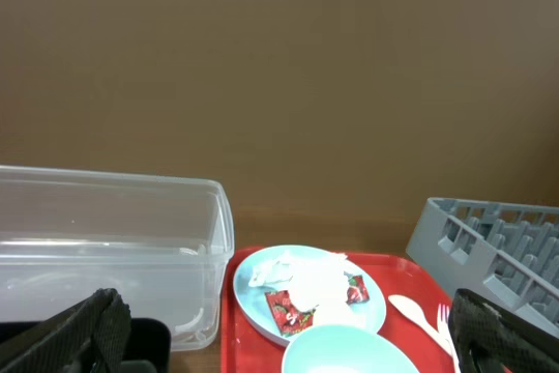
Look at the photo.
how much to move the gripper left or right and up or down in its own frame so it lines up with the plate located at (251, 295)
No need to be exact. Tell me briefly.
It's 4 centimetres to the left and 21 centimetres down.
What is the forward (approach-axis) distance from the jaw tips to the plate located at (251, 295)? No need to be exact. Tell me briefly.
About 22 centimetres along the axis.
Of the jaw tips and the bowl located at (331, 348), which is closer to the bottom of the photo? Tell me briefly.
The bowl located at (331, 348) is nearer the bottom of the photo than the jaw tips.
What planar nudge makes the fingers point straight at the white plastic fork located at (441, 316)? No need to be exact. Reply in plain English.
19 centimetres to the right and 25 centimetres down, then it's aligned.
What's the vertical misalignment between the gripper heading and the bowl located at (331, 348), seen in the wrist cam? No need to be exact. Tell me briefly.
Target offset 20 centimetres down.
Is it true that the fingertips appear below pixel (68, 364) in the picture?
No.
